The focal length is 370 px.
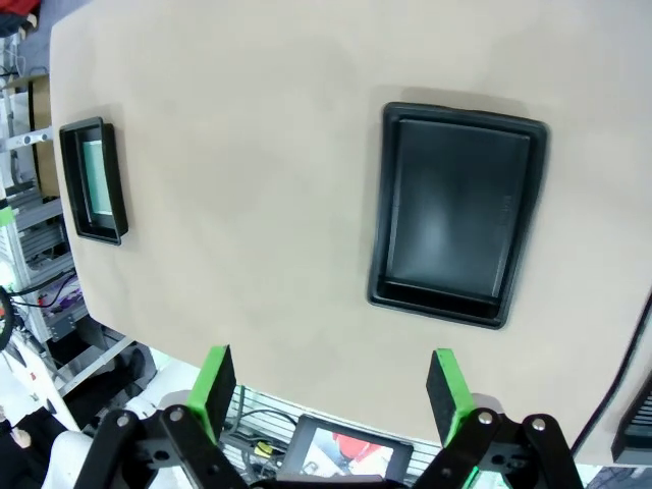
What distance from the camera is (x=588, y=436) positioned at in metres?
0.34

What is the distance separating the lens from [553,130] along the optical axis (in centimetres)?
25.8

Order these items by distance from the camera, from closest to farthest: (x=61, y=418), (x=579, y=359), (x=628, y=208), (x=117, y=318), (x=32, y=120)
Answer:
(x=628, y=208) < (x=579, y=359) < (x=117, y=318) < (x=32, y=120) < (x=61, y=418)

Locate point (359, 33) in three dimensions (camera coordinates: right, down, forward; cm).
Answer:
(3.1, -20.0, 28.7)

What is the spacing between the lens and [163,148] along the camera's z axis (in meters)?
0.42

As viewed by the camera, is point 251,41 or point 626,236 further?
point 251,41

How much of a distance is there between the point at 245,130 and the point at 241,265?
0.533 ft

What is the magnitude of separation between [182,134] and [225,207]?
0.343 feet

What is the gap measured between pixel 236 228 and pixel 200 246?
0.226 feet

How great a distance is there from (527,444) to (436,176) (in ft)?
0.88

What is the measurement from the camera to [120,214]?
476 millimetres

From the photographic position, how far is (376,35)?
0.28 metres

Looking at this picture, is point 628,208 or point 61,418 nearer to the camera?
point 628,208

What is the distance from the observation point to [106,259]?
556 millimetres

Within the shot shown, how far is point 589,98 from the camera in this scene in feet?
0.76

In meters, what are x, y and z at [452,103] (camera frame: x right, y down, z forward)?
(0.110, -0.130, 0.284)

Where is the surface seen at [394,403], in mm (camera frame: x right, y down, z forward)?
(89, 191, 434)

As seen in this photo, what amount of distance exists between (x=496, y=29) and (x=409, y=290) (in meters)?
0.26

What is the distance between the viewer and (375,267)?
1.118ft

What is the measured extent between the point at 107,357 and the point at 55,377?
0.35 meters

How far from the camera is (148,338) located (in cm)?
59.3

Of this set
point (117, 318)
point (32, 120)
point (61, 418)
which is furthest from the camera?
point (61, 418)

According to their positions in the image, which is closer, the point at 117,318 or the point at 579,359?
the point at 579,359
